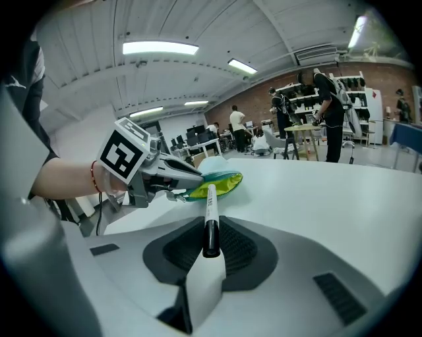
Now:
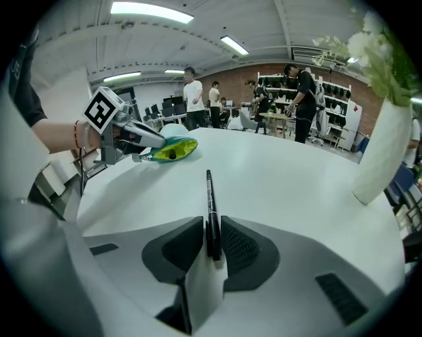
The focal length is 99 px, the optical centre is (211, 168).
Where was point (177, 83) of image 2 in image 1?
[197, 113]
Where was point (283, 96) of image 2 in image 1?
[302, 105]
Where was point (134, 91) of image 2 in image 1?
[159, 124]
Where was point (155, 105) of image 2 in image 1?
[180, 136]
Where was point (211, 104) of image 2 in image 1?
[235, 128]
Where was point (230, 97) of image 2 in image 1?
[249, 117]
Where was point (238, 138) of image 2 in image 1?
[285, 172]
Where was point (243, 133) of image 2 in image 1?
[287, 163]
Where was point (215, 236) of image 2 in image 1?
on the gripper
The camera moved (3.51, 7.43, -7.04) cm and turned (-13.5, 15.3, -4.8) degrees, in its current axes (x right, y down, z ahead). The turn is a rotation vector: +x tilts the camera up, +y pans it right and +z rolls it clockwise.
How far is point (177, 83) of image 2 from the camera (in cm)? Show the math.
In image 1: (197, 113)
Lens distortion: too large to triangulate
Depth by eye ≈ 436.4 cm
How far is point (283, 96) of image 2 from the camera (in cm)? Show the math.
In image 1: (302, 105)
Lens distortion: too large to triangulate
Depth by eye ≈ 234.3 cm
